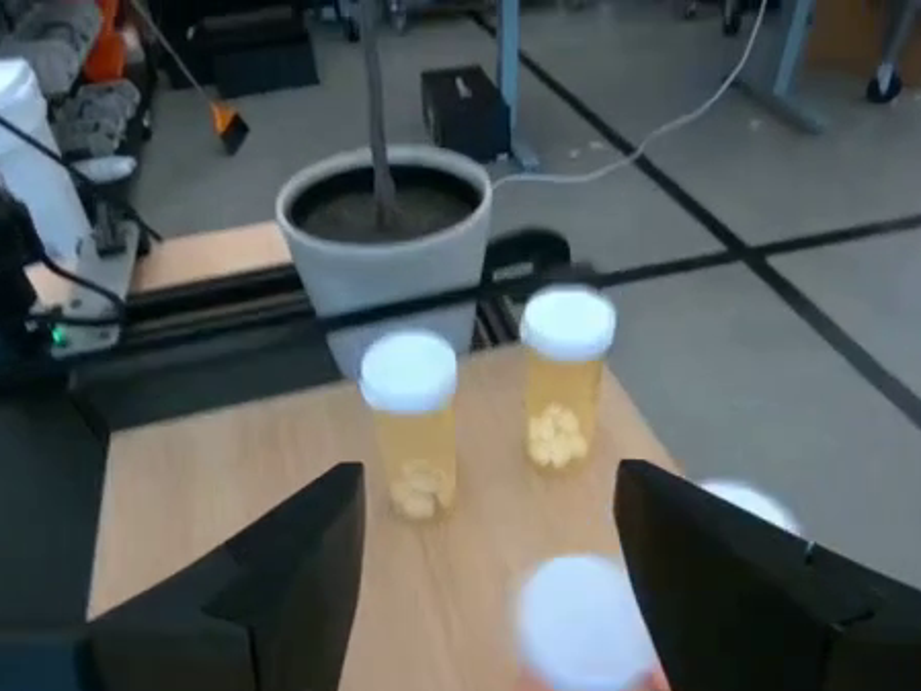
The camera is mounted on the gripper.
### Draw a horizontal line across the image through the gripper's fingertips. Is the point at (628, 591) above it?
no

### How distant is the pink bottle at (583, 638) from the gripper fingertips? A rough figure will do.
4 centimetres

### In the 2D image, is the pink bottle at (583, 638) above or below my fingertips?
below

